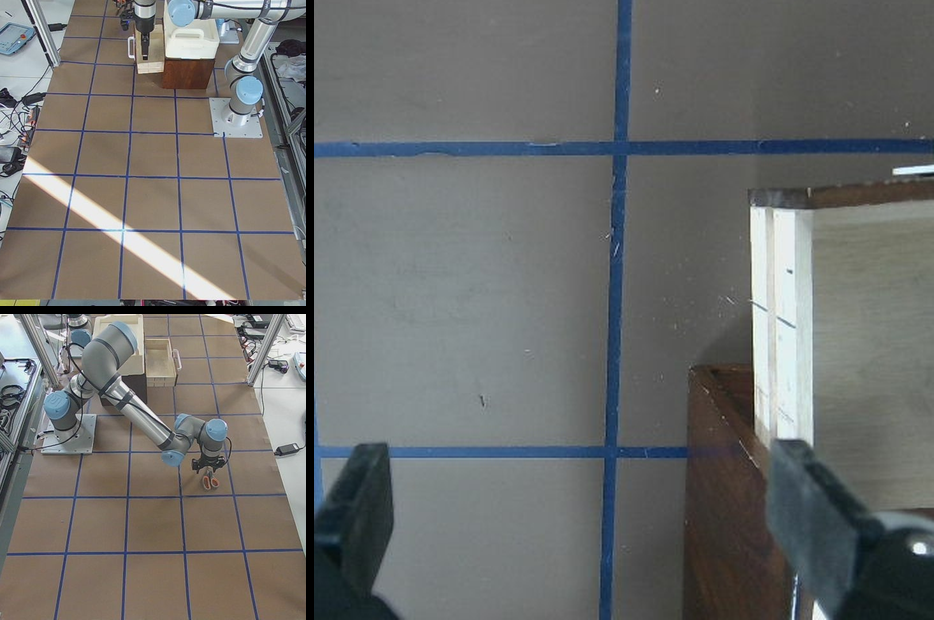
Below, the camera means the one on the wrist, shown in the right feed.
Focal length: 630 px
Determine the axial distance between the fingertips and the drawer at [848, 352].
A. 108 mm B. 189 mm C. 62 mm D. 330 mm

B

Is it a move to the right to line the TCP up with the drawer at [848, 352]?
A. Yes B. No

A

